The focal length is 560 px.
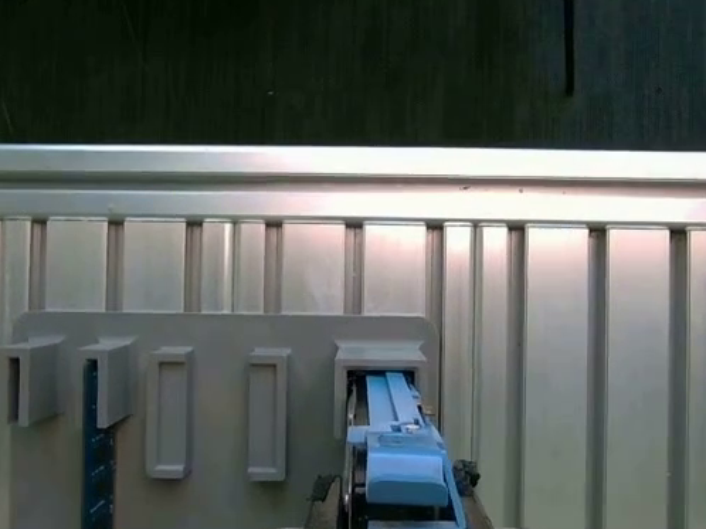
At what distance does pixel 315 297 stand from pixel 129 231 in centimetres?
9.8

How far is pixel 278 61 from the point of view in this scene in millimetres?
1096

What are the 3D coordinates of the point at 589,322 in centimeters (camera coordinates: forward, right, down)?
(27.4, 11.6, 2.9)

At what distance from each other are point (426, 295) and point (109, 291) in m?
0.157

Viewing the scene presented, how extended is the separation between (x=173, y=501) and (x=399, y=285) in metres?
0.149

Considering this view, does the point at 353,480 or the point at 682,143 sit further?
the point at 682,143

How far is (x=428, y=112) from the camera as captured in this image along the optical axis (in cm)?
108.6

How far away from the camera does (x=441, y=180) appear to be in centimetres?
27.6

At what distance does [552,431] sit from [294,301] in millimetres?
141

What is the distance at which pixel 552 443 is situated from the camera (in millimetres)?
272

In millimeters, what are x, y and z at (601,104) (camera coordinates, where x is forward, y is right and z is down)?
(1085, 487, -313)

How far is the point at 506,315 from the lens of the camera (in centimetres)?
27.4

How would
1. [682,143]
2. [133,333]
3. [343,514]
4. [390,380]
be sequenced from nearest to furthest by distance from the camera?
[343,514], [390,380], [133,333], [682,143]

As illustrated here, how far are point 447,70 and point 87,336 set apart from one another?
96.9 centimetres

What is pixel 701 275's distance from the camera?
272 mm

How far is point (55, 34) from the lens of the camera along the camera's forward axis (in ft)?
3.638

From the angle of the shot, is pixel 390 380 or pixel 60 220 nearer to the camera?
pixel 390 380

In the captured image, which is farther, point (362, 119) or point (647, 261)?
point (362, 119)

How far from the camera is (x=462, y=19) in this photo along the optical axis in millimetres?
1092

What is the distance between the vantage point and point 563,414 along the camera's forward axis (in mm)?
272

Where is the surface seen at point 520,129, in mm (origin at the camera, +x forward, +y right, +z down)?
(1082, 326, -261)

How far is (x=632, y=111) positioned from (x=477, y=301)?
99.7 centimetres

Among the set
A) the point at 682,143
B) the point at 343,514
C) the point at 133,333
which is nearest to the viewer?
the point at 343,514
